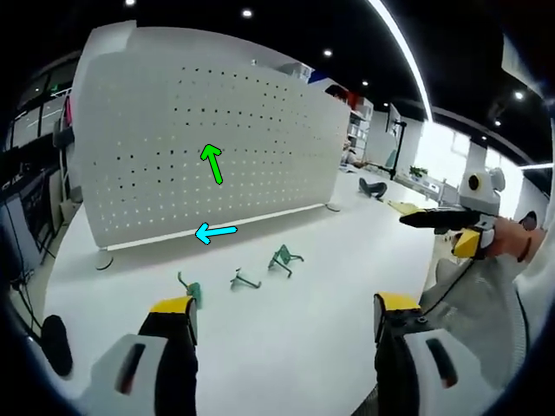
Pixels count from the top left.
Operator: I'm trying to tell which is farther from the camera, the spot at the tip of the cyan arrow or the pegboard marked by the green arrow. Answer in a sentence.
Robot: The spot at the tip of the cyan arrow sits farther back.
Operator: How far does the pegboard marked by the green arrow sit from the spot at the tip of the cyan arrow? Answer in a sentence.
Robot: I'd say 18.5 cm.
